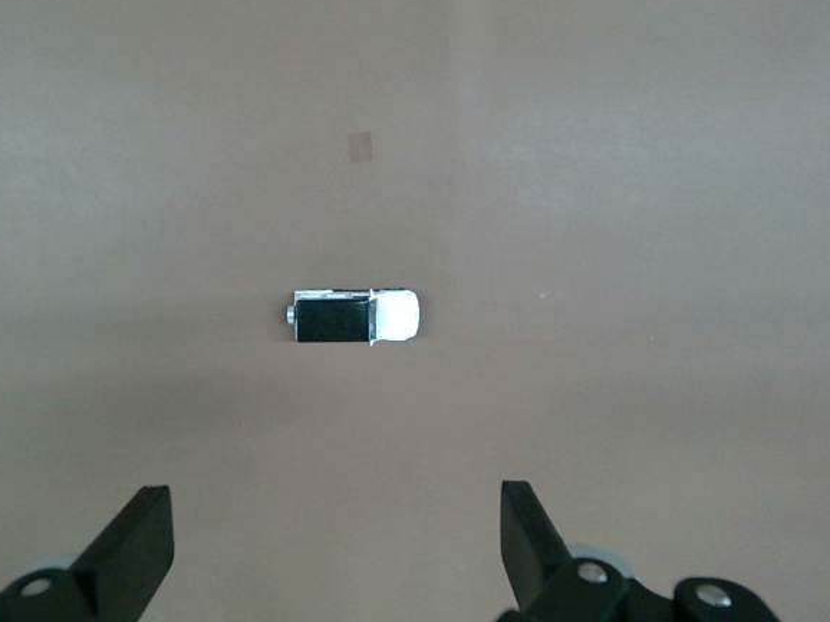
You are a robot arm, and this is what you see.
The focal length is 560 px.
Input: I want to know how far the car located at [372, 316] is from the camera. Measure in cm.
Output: 54.9
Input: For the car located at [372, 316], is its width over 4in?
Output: no
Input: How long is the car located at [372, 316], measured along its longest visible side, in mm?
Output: 131
